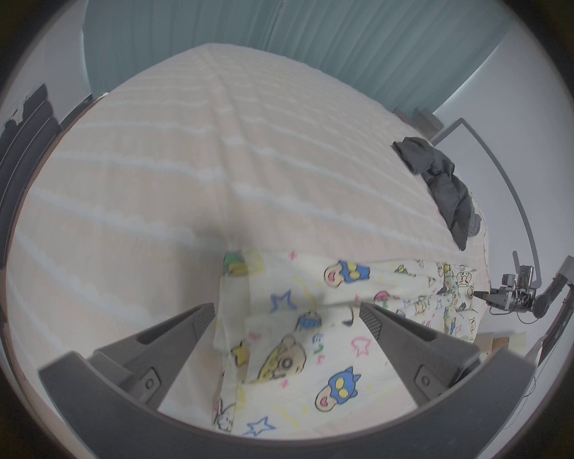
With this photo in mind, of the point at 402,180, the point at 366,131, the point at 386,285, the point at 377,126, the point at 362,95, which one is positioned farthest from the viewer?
the point at 362,95

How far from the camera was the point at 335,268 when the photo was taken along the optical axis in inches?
6.06

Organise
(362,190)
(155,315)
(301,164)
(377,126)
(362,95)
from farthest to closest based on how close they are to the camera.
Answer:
(362,95) > (377,126) > (362,190) > (301,164) > (155,315)

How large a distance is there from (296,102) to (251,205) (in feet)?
1.077

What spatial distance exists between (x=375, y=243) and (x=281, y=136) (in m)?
0.226

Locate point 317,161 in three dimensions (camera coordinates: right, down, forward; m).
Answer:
(0.050, -0.110, 0.237)

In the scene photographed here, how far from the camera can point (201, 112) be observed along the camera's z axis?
0.646ft

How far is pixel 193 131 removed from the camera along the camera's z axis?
0.584 ft

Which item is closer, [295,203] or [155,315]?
[155,315]

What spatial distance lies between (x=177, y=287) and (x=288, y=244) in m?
0.113

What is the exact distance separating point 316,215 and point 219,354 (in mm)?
177

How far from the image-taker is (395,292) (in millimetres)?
169

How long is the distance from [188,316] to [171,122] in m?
0.268

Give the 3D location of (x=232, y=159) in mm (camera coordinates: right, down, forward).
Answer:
(-68, -89, 180)

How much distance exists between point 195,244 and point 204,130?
0.171m

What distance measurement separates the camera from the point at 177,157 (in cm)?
15.6

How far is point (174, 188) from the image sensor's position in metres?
0.142

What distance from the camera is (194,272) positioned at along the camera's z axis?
12.0cm

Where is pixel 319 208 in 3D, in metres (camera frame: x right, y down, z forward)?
(0.043, -0.027, 0.197)

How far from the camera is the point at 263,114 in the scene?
0.245 m

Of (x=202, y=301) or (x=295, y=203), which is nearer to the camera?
(x=202, y=301)

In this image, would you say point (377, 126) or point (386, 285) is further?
point (377, 126)

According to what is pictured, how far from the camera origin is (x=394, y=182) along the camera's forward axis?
32.1 centimetres
